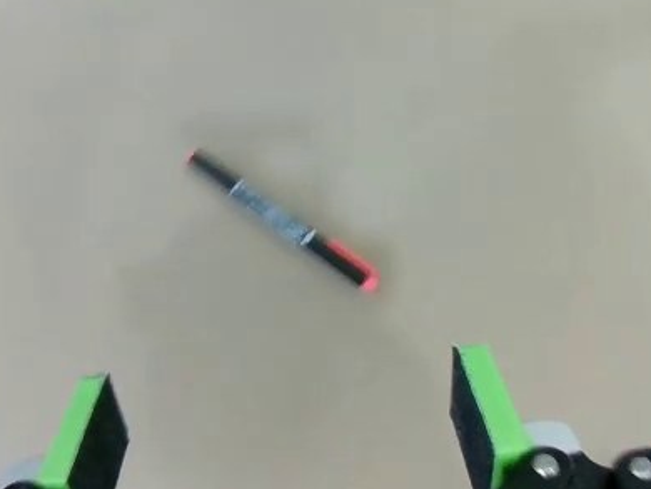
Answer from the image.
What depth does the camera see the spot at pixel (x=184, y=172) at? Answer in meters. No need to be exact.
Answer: 0.36 meters
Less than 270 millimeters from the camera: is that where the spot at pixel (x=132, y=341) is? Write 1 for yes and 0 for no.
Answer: 0
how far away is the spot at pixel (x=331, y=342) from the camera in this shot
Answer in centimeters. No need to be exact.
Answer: 37 centimeters
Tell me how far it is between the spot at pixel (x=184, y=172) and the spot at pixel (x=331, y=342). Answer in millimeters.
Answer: 139 millimeters
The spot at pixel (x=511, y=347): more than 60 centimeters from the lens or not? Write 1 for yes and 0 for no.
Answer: 0
